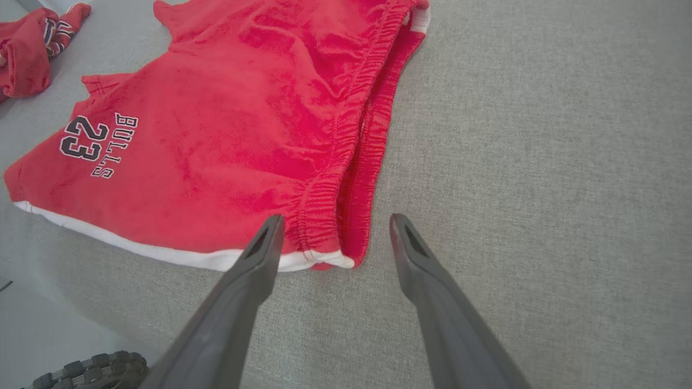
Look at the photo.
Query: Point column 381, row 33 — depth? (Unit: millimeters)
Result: around 169 mm
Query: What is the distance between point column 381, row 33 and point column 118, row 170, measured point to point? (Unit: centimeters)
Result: around 22.4 cm
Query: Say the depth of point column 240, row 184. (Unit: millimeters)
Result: around 160 mm
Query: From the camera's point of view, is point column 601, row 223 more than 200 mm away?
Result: no
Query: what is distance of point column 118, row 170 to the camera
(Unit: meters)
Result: around 0.205 m
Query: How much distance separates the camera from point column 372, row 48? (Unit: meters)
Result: around 0.170 m
